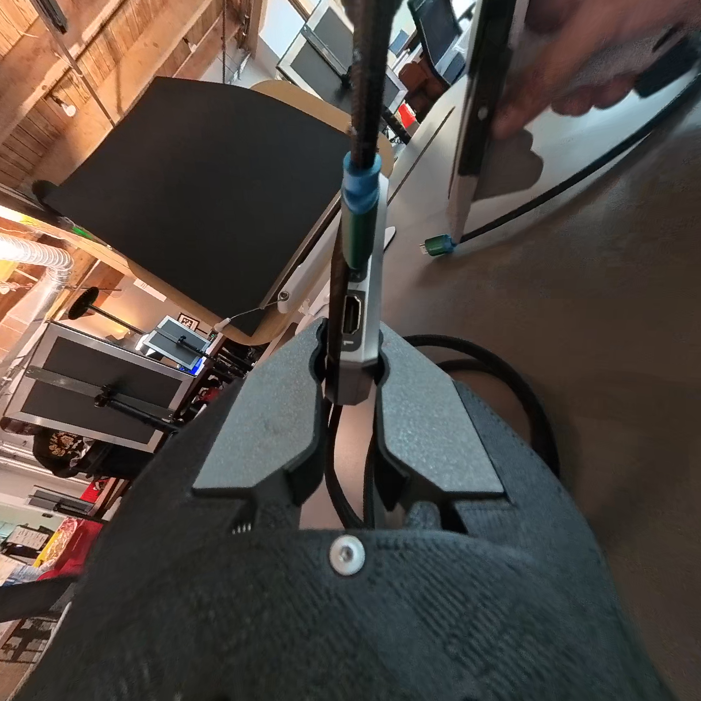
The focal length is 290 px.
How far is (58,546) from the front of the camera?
208.8 centimetres

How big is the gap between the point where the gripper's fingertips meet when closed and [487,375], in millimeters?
97

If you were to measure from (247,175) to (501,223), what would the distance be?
32.1 centimetres

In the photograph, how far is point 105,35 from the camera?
344.6cm

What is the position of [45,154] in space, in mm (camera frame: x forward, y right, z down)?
(3743, -3877, -2493)

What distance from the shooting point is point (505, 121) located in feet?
0.60

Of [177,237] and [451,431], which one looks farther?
[177,237]

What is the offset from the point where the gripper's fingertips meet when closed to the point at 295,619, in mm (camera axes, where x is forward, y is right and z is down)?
(-109, -8, 55)

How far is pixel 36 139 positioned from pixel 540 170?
563.9 cm

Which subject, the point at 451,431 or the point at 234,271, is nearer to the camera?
the point at 451,431

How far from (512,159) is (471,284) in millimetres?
89

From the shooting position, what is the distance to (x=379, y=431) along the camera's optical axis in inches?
3.04

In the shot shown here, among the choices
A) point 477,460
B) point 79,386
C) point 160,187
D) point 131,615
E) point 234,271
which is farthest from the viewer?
point 79,386

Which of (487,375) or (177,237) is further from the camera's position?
(177,237)

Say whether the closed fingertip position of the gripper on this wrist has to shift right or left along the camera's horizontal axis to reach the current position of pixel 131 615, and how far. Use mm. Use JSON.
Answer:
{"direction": "left", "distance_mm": 32}

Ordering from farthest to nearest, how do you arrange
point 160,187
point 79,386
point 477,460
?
point 79,386
point 160,187
point 477,460

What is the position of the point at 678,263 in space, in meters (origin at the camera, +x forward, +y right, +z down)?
(0.137, 0.153, -0.041)

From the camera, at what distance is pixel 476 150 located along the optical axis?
0.633 feet

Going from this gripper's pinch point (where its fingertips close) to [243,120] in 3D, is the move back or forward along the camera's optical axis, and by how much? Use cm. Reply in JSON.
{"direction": "forward", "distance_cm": 25.4}

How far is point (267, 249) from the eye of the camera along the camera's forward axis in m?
0.36

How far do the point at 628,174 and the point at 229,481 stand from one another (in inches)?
10.73

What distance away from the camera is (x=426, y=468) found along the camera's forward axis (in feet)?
0.22

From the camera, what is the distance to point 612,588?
0.163ft

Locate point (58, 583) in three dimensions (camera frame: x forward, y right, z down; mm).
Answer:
(1739, -1729, 1377)

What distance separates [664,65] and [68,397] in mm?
1016

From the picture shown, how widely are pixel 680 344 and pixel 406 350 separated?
0.12m

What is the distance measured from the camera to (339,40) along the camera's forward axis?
79.0cm
